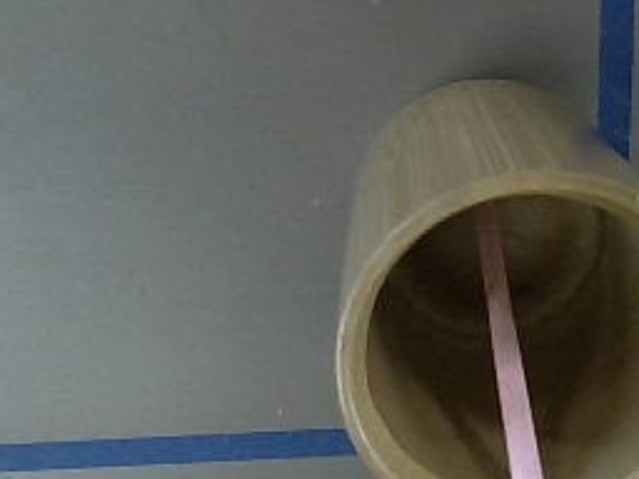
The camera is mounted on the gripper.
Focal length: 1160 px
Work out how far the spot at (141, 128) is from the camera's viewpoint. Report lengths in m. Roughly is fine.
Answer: About 0.35 meters.
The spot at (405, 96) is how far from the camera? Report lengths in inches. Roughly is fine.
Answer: 14 inches.
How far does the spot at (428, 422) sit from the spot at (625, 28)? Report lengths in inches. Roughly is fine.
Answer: They're about 5 inches apart.
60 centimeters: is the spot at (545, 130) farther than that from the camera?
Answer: no
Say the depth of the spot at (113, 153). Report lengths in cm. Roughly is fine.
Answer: About 36 centimeters.
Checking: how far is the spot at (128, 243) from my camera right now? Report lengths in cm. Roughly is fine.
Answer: It's 36 centimeters away.
